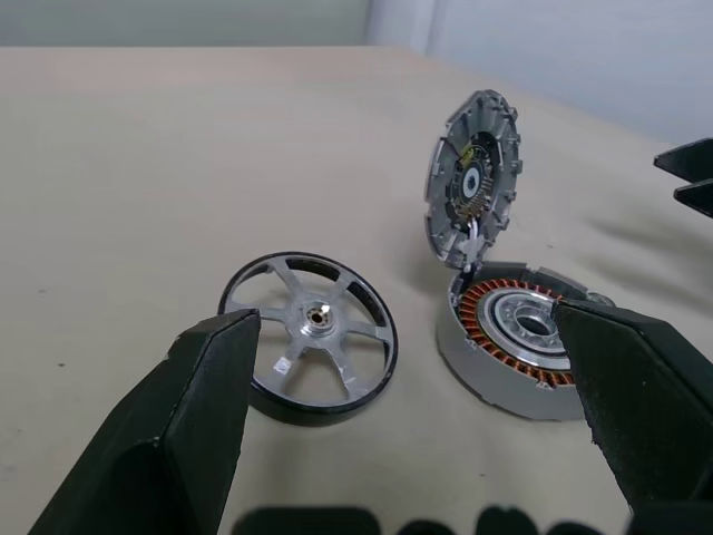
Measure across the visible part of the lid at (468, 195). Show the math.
Physical size ≈ 8.6 cm
Edge pixels: (452, 266), (493, 91)
Size in pixels = √((493 - 452)² + (266 - 91)²) = 180 px
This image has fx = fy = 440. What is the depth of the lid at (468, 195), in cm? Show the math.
Depth = focal length · physical size / size in pixels = 440 · 8.6 / 180 = 21.0 cm
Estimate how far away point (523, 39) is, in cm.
84.2
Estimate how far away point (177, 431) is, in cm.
6.1
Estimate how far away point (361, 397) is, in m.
0.174
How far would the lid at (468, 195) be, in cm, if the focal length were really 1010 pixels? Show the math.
Depth = focal length · physical size / size in pixels = 1010 · 8.6 / 180 = 48.3 cm
